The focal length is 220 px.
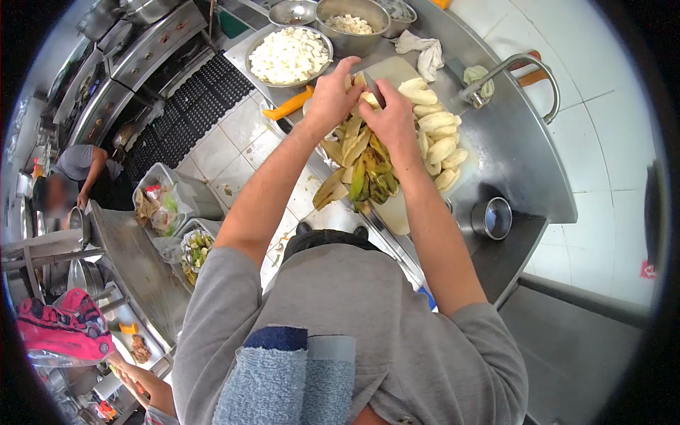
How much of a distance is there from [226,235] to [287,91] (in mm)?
405

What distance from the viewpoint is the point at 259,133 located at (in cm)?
127.7

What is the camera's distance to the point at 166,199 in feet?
2.673

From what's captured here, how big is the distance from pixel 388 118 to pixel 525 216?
33.06 inches

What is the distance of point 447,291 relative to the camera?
0.271m

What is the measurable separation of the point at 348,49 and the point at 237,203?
472mm

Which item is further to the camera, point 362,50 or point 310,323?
point 362,50

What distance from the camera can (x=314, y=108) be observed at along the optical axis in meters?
0.308

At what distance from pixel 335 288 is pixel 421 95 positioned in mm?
436

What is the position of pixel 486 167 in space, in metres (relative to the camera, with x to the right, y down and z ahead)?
(0.645, -0.196, 0.709)

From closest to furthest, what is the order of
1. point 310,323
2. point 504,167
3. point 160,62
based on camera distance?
1. point 310,323
2. point 504,167
3. point 160,62

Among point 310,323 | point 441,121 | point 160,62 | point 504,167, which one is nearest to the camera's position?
point 310,323

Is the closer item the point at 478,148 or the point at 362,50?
the point at 362,50

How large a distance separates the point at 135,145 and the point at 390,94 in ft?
6.123

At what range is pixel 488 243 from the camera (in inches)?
29.40

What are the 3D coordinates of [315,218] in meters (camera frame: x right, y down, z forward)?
(-0.085, 0.021, 1.274)

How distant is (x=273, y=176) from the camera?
11.56 inches

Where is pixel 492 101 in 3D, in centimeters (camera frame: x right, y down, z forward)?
(50.9, -35.4, 46.8)

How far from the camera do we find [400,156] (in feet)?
1.067

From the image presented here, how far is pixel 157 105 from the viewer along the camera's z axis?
108.7cm

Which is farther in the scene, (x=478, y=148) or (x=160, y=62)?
(x=160, y=62)

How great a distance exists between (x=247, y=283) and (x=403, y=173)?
0.911 ft

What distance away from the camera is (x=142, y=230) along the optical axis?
30.26 inches
